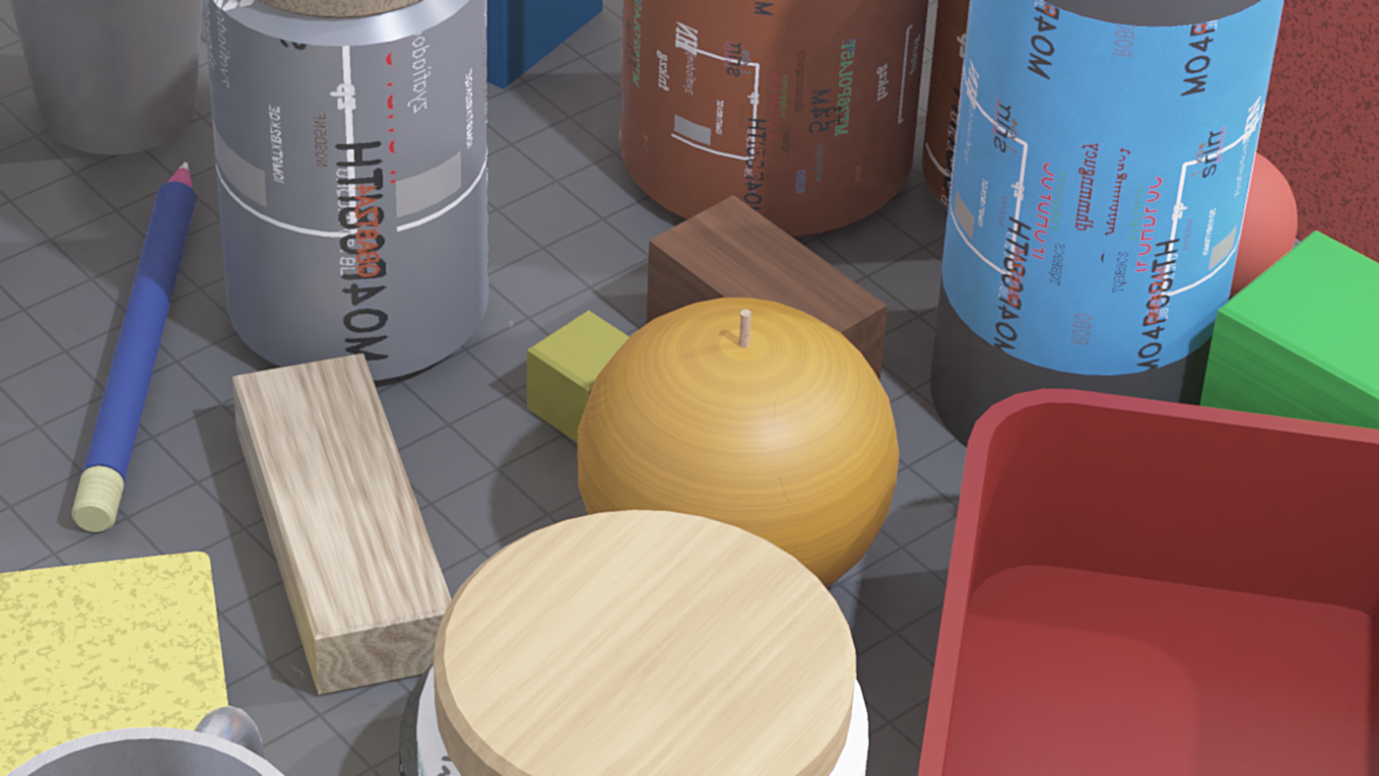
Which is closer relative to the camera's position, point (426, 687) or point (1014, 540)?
point (426, 687)

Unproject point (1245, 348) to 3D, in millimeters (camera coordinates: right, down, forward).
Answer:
(141, -10, 854)

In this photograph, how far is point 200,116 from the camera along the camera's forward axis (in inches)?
39.40

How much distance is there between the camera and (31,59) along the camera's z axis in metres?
0.972

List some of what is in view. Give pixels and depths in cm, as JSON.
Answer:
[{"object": "block", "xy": [341, 521], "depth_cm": 84.4}]

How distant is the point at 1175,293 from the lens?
0.854m

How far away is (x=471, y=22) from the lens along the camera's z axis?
0.854 meters

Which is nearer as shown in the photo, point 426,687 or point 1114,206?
point 426,687

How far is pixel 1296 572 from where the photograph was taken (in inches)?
33.66

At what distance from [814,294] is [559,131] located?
0.449 feet

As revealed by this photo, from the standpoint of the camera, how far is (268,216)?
2.873 ft

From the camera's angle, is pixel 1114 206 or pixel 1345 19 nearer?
pixel 1114 206

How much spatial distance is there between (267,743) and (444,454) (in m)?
0.111

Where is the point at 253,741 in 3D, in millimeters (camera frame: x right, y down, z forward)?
(-92, 74, 709)

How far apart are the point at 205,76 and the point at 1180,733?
1.224 feet

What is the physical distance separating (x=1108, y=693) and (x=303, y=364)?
0.746 ft

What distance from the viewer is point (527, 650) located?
636 mm

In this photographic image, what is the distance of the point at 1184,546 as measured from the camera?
85.5cm
